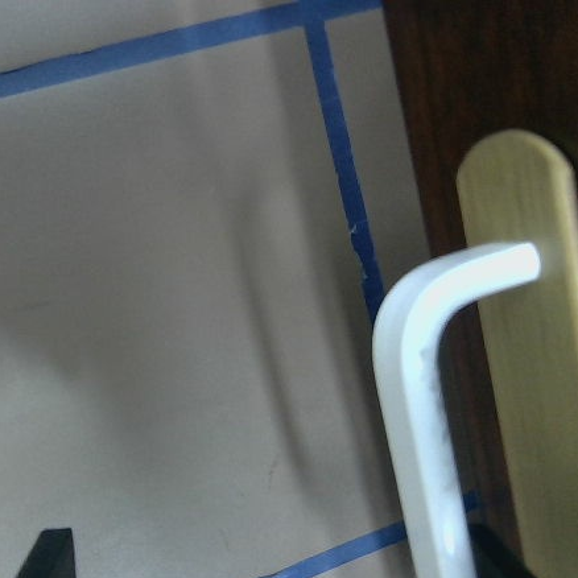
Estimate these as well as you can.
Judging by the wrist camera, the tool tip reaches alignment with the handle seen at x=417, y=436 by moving up.
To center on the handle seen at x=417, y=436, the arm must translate right.
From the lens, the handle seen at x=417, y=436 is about 5.8 inches away.
